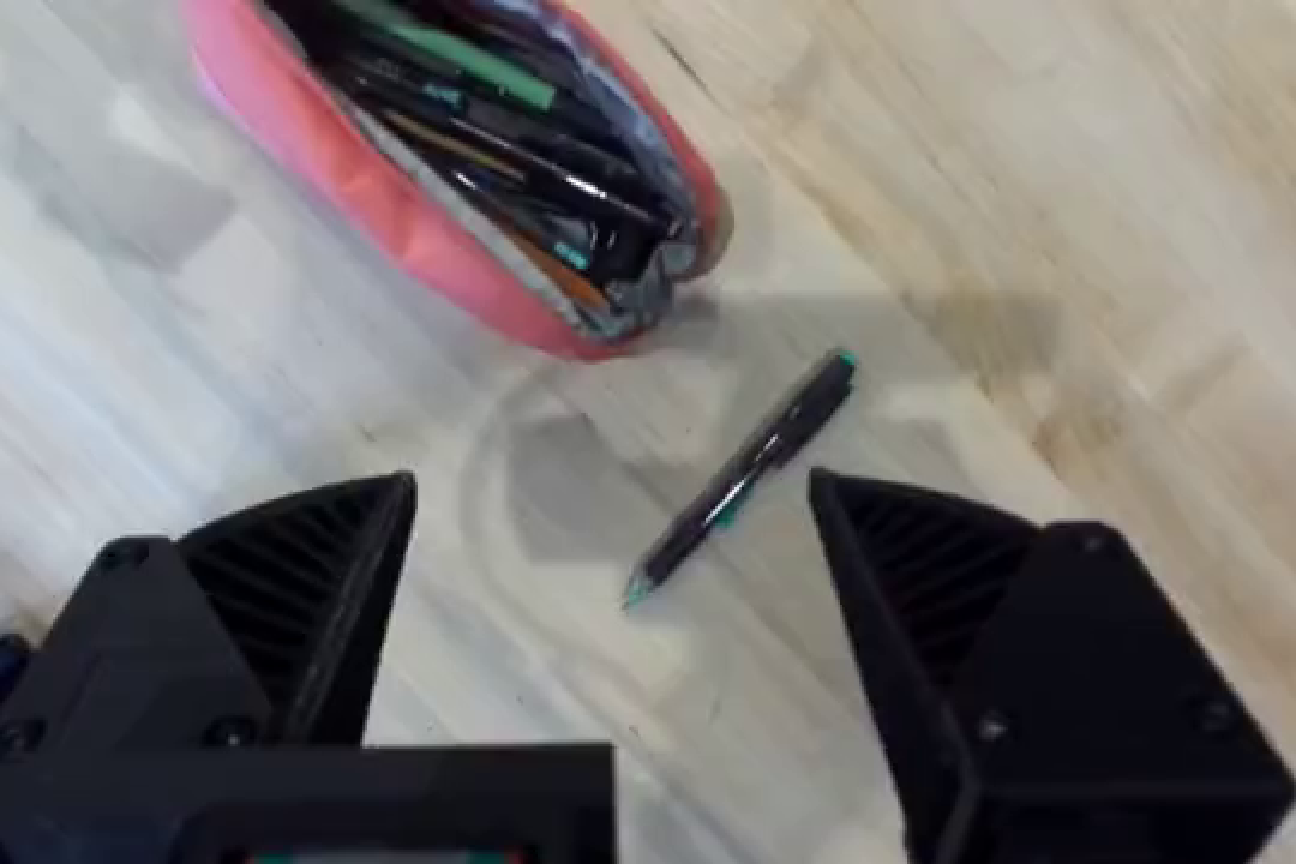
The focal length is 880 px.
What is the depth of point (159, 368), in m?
0.398
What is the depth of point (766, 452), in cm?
37.4
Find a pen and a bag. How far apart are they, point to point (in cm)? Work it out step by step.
Pen: at (795, 421), depth: about 37.0 cm
Bag: at (320, 133), depth: about 29.5 cm
Offset across the image: about 20.1 cm
Depth offset = 37.0 - 29.5 = 7.5 cm
Total distance = sqrt(offset across the image^2 + depth offset^2) = sqrt(20.1^2 + 7.5^2) = 21.5 cm
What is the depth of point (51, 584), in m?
0.418
